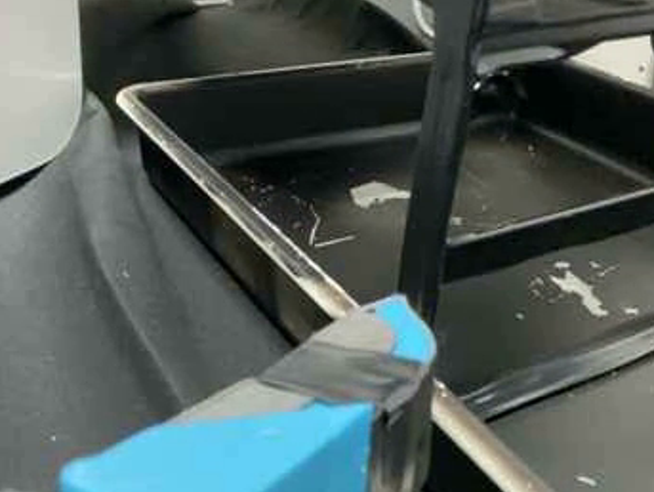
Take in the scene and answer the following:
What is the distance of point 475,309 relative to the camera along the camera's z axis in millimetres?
359

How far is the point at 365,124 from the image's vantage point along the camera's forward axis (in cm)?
51.4

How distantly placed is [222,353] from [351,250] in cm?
9.9

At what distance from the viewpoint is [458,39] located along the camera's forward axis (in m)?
0.213

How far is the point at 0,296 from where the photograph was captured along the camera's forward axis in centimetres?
33.1

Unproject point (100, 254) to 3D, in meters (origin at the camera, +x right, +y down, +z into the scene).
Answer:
(-0.089, 0.003, 0.328)

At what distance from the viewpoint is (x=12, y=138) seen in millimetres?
401

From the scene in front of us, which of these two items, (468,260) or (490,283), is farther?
(490,283)

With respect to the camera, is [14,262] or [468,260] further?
[14,262]

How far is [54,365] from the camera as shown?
0.299 metres

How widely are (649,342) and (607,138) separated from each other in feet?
0.648

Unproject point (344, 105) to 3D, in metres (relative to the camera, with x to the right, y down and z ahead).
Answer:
(0.010, -0.083, 0.501)

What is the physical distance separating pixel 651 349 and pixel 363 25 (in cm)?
44.0

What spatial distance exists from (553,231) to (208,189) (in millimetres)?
143

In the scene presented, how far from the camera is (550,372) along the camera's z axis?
0.316 metres

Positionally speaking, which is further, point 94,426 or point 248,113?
point 248,113

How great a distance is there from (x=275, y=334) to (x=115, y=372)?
6.8 cm

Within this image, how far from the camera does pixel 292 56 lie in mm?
665

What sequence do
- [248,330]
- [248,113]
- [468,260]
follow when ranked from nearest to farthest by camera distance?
[468,260] → [248,330] → [248,113]

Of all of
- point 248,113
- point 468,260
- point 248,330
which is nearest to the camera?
point 468,260

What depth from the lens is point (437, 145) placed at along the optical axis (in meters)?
0.232

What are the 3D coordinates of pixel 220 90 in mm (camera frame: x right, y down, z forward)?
(-58, -84, 454)

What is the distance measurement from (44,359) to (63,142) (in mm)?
163
